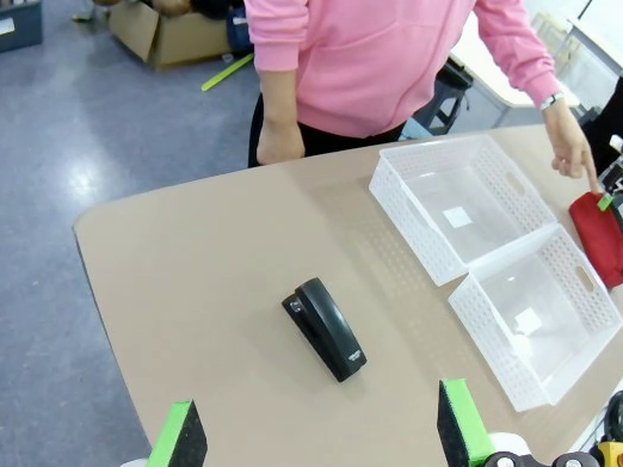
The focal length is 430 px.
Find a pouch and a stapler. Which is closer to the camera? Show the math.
Pouch: at (602, 237), depth: about 72.8 cm
Stapler: at (325, 330), depth: about 46.6 cm
Comparison: 46.6 < 72.8
Answer: stapler
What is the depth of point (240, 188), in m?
0.596
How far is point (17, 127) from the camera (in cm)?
169.0
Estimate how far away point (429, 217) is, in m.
0.560
